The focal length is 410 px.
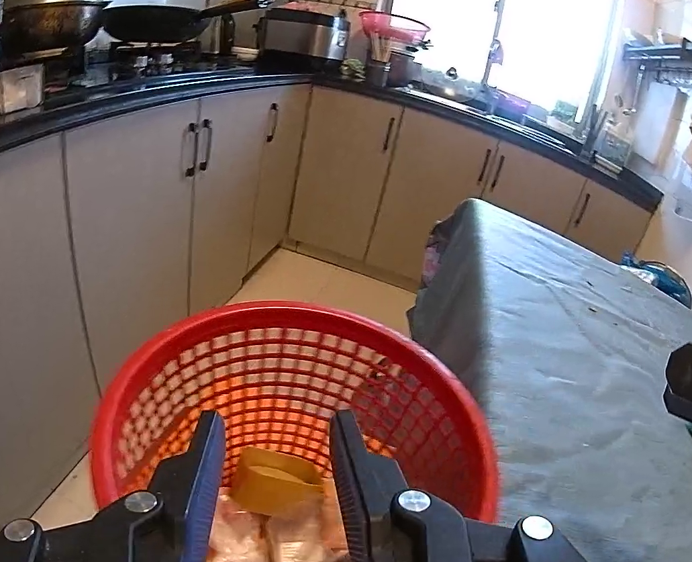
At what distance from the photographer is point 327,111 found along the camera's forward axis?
149.9cm

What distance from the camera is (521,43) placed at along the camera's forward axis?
1.689 meters

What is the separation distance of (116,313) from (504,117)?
177.4 centimetres

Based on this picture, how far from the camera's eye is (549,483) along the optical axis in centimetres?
19.8

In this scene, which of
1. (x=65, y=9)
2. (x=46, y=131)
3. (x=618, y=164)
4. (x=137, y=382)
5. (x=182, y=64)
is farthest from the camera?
(x=618, y=164)

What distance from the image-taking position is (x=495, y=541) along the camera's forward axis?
0.068 m

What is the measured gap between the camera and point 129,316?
824mm

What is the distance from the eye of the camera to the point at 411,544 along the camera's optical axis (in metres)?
0.067

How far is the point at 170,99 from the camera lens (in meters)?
0.706

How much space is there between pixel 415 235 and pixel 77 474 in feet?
4.668

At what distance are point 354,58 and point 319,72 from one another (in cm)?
25.0

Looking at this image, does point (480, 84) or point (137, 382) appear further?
point (480, 84)

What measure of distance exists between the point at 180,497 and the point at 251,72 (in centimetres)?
119.8

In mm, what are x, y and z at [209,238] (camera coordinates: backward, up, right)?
(-1100, 122, -377)

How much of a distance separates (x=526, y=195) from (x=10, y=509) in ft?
5.920

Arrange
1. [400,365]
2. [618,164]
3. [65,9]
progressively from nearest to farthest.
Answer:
[400,365] < [65,9] < [618,164]

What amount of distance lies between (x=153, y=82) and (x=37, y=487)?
0.867 meters

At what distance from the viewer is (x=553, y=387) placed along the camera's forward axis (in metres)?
0.275

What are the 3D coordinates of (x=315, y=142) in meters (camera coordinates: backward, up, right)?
(-1.572, 0.549, -0.109)

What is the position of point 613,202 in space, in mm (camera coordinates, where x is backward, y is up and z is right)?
(-1355, 323, 1061)

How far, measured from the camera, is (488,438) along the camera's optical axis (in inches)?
8.28

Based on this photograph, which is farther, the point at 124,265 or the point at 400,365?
the point at 124,265

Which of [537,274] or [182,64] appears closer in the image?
[537,274]
